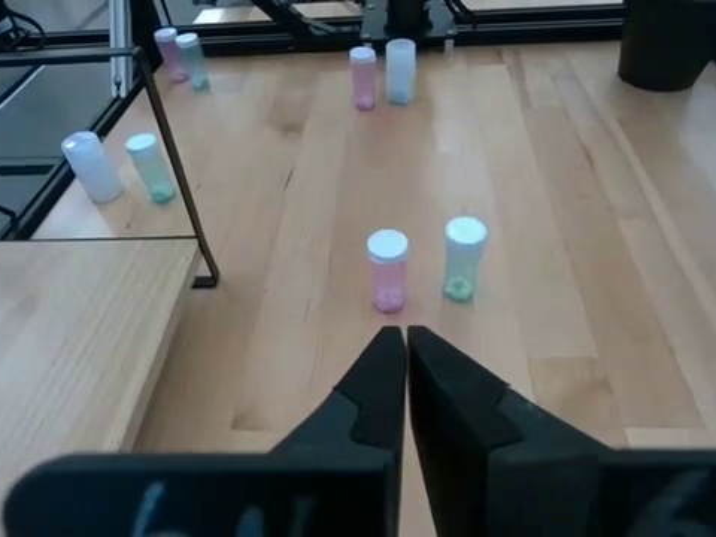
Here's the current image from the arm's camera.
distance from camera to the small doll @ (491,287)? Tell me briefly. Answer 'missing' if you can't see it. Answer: missing
